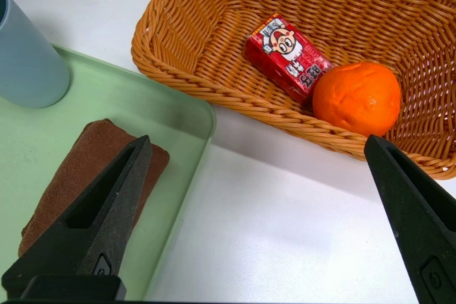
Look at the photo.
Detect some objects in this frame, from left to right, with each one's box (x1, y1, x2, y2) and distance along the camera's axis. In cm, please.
brown cloth: [18, 119, 170, 256]; 23.1 cm
red snack box: [244, 13, 333, 103]; 28.7 cm
orange fruit: [313, 63, 401, 136]; 23.4 cm

